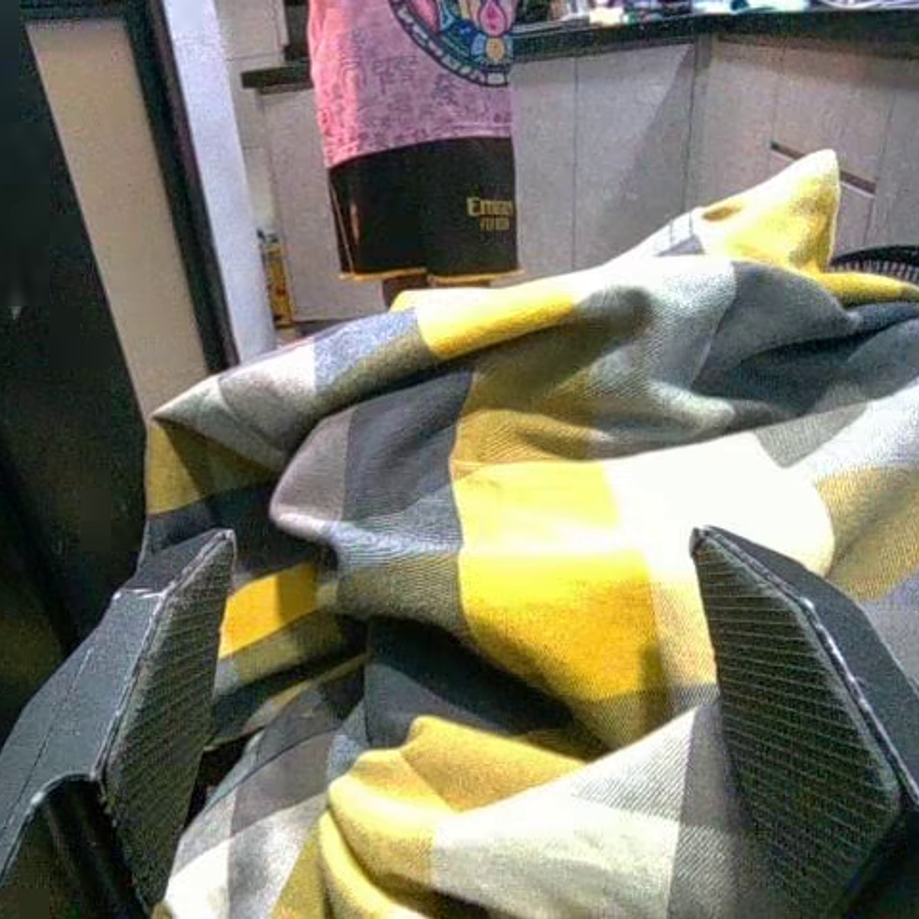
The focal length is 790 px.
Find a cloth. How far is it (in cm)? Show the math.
Position in the image: (408, 71)
Edges: (313, 84), (506, 84)
Span in pixels = 506 - 313 = 193 px
Real span ≈ 28.3 cm
Distance from the camera = focal length * real span / span in pixels = 790 * 28.3 / 193 = 115.8 cm
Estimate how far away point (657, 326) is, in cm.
16.6
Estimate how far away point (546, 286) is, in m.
0.18
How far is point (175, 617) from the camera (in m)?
0.09
